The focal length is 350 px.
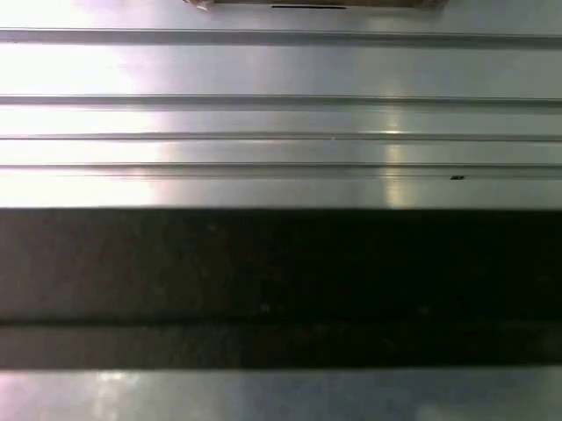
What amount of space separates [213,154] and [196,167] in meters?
0.013

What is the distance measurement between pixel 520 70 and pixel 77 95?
26.5 centimetres

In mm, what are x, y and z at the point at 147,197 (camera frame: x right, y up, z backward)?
(-78, 10, -207)

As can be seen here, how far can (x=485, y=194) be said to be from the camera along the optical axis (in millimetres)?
211

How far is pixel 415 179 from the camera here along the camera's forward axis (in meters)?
0.210

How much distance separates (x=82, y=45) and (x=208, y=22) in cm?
7.5

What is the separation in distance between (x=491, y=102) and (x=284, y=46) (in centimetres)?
13.0

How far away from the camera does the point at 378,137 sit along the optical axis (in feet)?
0.687

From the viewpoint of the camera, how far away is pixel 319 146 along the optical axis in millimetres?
208

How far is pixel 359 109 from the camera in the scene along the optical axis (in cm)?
20.7

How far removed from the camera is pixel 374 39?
0.677 feet

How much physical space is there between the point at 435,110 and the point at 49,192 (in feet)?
0.771

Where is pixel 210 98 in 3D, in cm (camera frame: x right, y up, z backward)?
(-4.0, 6.8, -20.4)

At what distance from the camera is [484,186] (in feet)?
0.692

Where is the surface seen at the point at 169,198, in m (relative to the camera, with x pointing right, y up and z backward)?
(-0.066, 0.009, -0.208)

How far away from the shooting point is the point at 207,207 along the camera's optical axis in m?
0.211

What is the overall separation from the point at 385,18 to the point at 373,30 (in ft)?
0.034

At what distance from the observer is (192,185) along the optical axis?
0.208 meters
